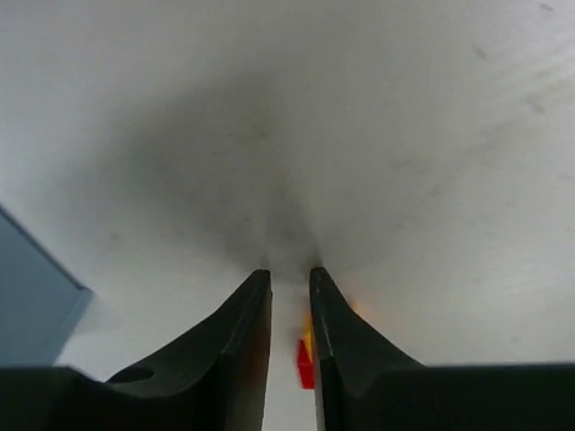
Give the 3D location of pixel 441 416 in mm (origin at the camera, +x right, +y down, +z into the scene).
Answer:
(10, 13, 32)

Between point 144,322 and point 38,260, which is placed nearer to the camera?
point 38,260

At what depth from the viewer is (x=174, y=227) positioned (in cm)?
14.6

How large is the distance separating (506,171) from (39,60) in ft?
0.38

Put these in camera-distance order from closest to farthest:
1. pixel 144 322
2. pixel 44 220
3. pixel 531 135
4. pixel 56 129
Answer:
pixel 531 135 → pixel 56 129 → pixel 44 220 → pixel 144 322

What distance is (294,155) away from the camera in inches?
4.86

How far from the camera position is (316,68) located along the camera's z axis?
0.11m

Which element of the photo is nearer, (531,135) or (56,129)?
(531,135)

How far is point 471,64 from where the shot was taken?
0.10 m

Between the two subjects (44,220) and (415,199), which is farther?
(44,220)

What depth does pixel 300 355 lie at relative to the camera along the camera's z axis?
6.73 inches

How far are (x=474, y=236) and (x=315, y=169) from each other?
4.7 centimetres

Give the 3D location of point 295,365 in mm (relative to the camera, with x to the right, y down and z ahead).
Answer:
(3, 55, 181)

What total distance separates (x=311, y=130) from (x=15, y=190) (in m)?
0.09

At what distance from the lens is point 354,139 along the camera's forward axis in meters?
0.12

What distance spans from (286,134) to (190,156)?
0.088 ft

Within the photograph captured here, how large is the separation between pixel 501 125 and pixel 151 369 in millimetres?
88

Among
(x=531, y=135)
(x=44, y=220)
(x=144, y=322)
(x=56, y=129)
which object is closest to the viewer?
(x=531, y=135)

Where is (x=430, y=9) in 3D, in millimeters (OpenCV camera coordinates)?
(28, -41, 96)

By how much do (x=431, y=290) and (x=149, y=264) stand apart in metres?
0.09

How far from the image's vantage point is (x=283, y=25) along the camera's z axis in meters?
0.10

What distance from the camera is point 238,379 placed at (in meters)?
0.08

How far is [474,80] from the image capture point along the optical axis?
0.340 feet
